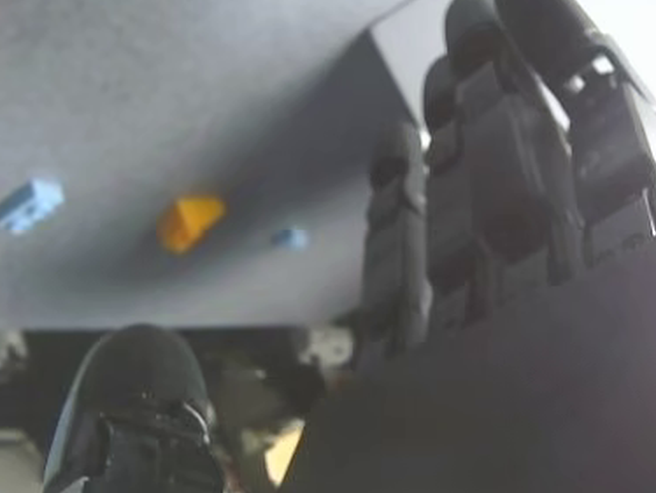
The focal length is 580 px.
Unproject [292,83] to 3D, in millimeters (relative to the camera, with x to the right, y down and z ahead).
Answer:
(-18, -86, 307)

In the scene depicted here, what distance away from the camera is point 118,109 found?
0.911ft

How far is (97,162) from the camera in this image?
0.311m

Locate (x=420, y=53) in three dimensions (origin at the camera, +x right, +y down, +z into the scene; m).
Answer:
(0.044, -0.093, 0.271)

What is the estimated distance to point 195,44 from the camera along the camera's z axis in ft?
0.837

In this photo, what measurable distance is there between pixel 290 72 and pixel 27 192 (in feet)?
0.460

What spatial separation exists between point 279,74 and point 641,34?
0.172m

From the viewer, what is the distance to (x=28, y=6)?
209mm

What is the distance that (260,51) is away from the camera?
27.5cm

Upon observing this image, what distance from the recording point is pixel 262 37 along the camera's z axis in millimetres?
266

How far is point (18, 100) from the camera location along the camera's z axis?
251 millimetres

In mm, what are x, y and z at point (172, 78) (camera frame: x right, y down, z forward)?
(-69, -76, 271)

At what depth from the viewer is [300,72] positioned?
0.301m

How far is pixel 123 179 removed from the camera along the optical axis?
33.5 cm
